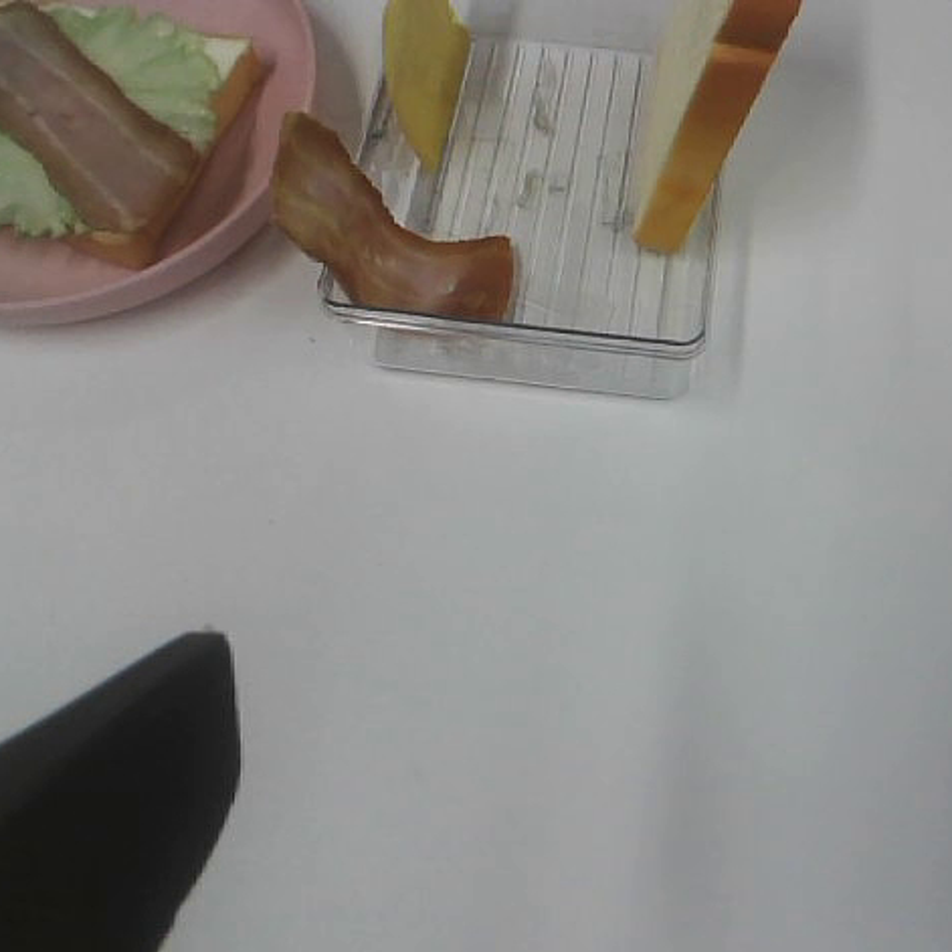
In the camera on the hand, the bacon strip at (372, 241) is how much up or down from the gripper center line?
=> 14 mm up
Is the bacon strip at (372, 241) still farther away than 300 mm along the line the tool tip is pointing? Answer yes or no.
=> No
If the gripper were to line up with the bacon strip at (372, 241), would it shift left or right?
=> Left
